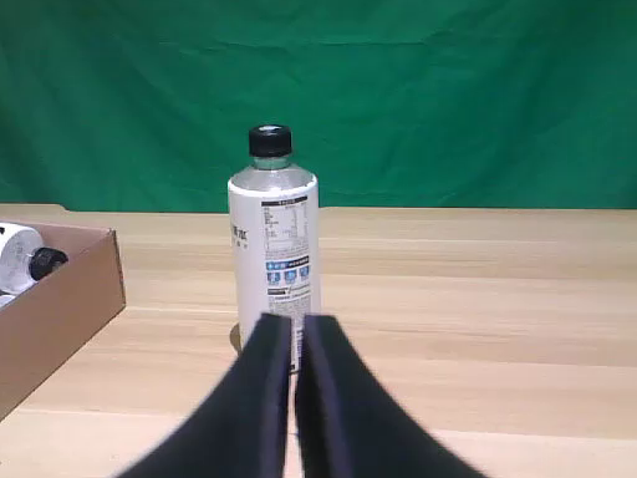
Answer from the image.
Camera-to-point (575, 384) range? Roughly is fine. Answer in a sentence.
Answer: Point (575, 384) is at a depth of 46 centimetres.
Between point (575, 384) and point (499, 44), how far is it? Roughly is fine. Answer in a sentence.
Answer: As the crow flies, point (499, 44) to point (575, 384) is 67 centimetres.
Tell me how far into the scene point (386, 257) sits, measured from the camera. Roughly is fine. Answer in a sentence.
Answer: The camera depth at point (386, 257) is 67 centimetres.
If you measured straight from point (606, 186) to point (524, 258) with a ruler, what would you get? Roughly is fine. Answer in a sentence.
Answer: distance from point (606, 186) to point (524, 258) is roughly 50 centimetres
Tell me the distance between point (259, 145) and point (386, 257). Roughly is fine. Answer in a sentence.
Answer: Point (259, 145) and point (386, 257) sit about 29 centimetres from each other.
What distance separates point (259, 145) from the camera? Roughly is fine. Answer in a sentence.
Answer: The range from the camera to point (259, 145) is 42 centimetres.
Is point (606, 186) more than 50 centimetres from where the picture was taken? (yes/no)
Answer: Yes.
